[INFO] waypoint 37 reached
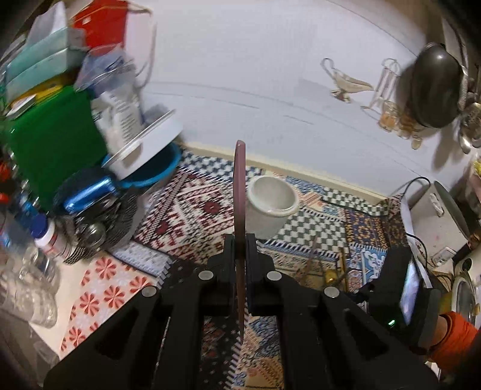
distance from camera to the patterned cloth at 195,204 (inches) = 14.8
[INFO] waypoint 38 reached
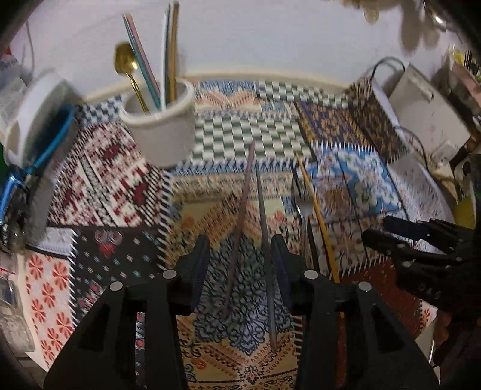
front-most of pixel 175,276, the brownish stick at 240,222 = pixel 175,276
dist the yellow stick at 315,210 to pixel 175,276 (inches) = 7.8
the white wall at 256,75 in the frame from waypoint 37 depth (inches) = 12.7
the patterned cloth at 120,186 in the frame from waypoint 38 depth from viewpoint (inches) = 8.5
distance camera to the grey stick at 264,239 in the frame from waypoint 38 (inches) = 8.0
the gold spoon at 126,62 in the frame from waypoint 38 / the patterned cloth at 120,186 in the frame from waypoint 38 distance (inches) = 6.6
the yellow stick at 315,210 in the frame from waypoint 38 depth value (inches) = 8.9
